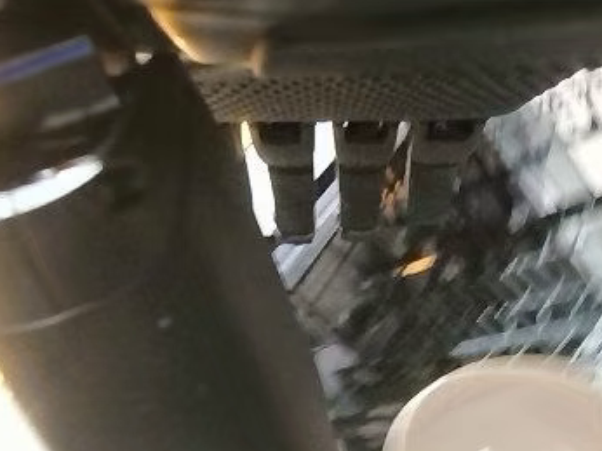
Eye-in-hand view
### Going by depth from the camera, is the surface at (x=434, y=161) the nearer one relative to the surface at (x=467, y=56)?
no

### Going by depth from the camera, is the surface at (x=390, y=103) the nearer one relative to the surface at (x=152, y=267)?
no

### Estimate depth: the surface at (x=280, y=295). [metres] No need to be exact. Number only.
0.07

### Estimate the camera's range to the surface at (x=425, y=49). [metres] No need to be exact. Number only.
0.06

